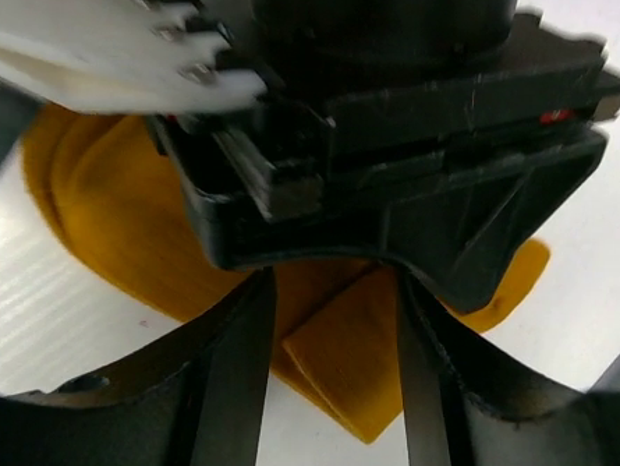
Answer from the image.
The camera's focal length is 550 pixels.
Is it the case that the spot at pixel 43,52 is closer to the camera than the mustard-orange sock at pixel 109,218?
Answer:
Yes
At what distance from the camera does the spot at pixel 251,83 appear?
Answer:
0.091 meters
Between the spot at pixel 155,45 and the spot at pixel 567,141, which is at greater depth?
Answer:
The spot at pixel 567,141
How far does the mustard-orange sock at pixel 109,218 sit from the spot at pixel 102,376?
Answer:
0.094 meters
